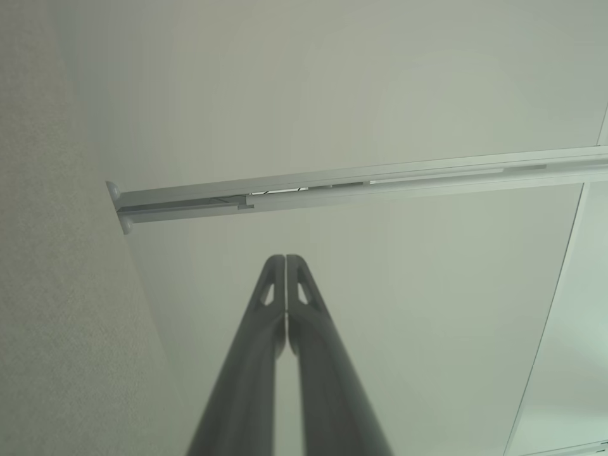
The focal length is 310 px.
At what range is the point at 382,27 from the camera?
1.804 ft

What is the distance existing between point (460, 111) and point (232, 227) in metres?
0.511

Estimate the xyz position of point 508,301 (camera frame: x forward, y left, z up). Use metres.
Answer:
(0.807, -0.526, -0.191)

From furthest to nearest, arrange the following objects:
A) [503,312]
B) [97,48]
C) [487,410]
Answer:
[487,410] → [503,312] → [97,48]

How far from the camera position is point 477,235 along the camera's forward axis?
0.729 m

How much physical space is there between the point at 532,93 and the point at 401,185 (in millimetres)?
302

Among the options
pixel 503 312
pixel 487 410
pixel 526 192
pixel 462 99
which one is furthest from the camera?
pixel 487 410

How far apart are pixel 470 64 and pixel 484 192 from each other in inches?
10.32

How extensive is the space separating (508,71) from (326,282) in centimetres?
55.7

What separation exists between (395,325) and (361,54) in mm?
624

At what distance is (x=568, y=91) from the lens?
2.066 ft

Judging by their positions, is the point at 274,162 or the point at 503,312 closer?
the point at 274,162

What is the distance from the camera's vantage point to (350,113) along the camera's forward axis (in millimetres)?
597

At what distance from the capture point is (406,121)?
2.019 ft

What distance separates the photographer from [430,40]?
1.862 ft

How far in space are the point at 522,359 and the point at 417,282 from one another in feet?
1.472

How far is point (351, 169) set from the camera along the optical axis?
637 millimetres

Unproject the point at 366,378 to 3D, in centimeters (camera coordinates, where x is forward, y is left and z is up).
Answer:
(85.9, -17.4, -42.2)

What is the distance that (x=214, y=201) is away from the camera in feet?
2.119

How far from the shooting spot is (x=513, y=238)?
2.431 feet

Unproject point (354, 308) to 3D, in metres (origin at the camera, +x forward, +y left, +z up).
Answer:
(0.773, -0.126, -0.201)

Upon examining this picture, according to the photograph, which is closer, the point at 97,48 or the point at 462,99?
the point at 97,48

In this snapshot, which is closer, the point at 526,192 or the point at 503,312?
the point at 526,192
